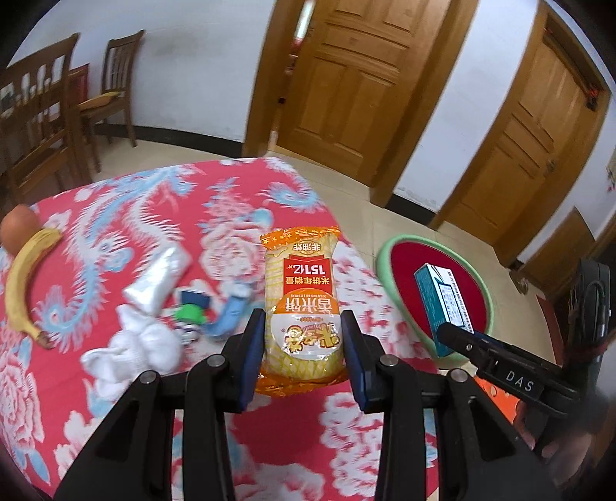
* **less depth (pixel (278, 344) vs pixel (119, 287)):** Pixel (278, 344).
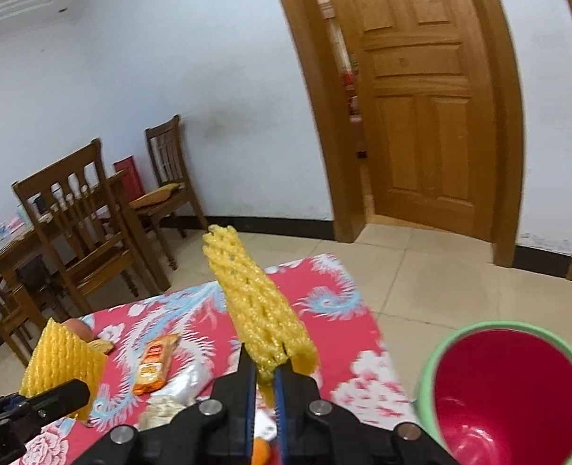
* **less depth (pixel (347, 203) vs pixel (405, 284)):** Pixel (405, 284).
